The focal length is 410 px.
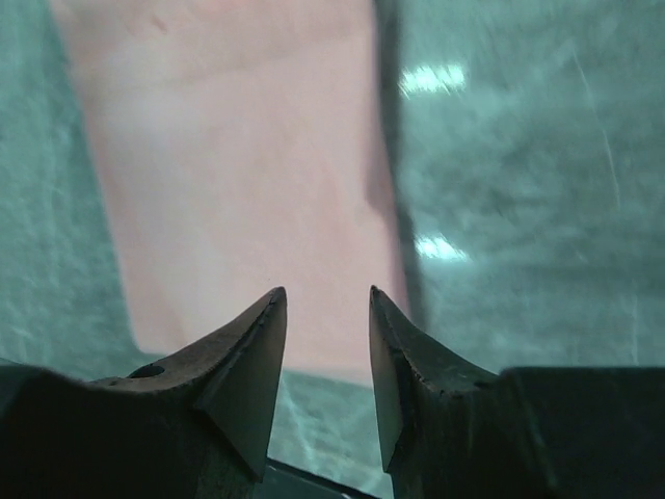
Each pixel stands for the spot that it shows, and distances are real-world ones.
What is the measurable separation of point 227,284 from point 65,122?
200 millimetres

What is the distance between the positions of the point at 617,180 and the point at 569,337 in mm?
74

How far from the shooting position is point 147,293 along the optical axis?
1.124 ft

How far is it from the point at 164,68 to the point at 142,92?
2.9 cm

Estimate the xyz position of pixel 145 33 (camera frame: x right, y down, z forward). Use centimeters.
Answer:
(-12.9, -14.1, 26.8)

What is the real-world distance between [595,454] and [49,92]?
0.426 m

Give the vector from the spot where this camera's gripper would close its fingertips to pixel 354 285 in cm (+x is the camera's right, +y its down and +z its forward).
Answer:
(1.4, 0.4, 9.1)

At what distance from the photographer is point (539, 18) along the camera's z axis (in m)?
0.164

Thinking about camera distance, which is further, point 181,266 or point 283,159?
point 181,266

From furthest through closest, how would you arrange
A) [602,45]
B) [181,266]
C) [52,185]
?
[52,185] > [181,266] > [602,45]

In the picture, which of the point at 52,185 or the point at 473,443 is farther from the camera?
the point at 52,185

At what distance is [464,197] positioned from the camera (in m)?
0.197

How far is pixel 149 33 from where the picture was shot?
26.6cm

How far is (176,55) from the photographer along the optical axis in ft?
0.853

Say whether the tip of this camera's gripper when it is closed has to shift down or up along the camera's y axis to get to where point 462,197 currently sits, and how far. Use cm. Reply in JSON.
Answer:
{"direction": "up", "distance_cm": 4.3}

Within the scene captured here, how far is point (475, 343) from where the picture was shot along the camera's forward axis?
21.4 centimetres

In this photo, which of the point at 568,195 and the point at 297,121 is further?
the point at 297,121

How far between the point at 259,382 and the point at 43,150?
37.7cm

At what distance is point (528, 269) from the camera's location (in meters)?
0.192

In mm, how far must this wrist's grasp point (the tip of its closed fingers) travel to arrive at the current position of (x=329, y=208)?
95

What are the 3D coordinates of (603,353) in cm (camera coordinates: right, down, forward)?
(12.1, 4.9, 18.6)

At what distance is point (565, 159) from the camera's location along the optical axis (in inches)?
6.81

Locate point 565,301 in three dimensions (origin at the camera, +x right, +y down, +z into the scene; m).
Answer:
(0.104, 0.025, 0.188)

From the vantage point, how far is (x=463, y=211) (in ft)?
0.653

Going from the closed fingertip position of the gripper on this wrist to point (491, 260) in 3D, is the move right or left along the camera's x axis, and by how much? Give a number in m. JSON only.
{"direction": "right", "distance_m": 0.079}

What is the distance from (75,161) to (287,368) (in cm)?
25.2

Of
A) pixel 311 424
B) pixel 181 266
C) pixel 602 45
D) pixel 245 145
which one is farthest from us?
pixel 181 266
